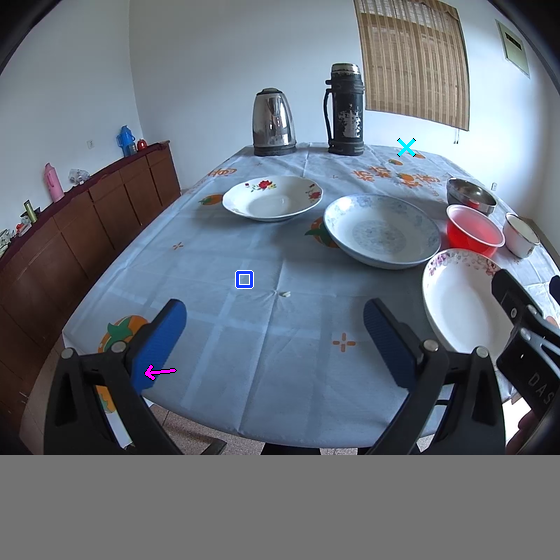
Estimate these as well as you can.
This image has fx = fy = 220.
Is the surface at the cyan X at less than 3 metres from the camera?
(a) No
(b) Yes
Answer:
(b)
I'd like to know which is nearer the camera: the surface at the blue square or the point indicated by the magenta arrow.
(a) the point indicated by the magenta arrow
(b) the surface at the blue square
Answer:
(a)
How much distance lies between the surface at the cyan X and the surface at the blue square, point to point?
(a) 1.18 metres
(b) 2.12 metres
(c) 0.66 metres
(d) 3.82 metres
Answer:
(b)
